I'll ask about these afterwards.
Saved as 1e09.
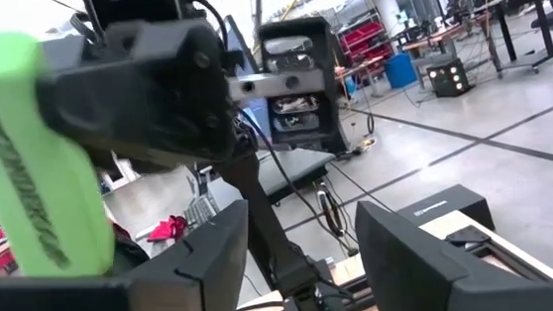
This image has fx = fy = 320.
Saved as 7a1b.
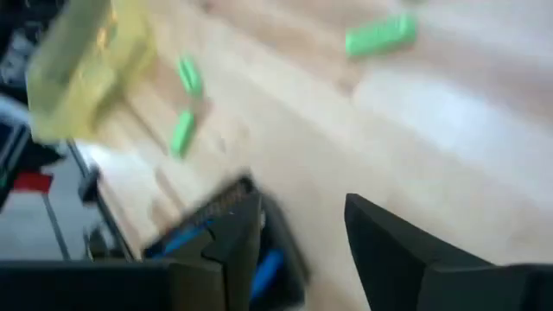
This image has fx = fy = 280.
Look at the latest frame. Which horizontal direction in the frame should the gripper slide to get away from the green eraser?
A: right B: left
B: left
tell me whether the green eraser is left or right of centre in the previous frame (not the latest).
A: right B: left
B: left
